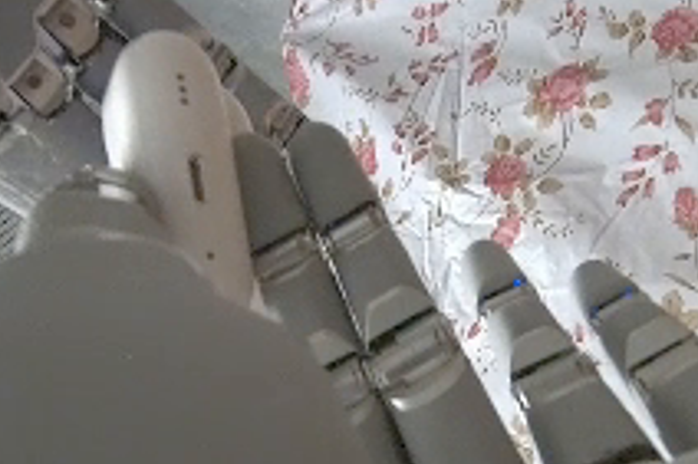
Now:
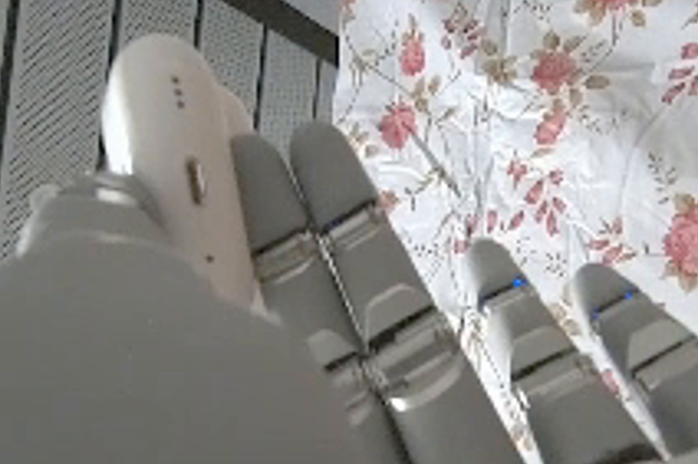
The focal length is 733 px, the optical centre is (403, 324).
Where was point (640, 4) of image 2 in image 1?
[589, 107]
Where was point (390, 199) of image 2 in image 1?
hidden
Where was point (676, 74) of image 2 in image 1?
[629, 176]
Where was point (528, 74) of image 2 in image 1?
[480, 178]
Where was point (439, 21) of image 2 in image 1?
[390, 126]
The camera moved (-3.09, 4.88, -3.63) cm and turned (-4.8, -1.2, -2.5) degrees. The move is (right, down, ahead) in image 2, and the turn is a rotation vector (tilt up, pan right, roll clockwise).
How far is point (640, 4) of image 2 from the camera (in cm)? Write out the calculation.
In image 1: (589, 107)
Lens distortion: small, but non-square pixels can throw off triangulation
Estimated depth ~ 77.6 cm
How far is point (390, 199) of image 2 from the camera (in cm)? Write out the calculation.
In image 1: hidden, so can't triangulate
Estimated depth ~ 93.6 cm
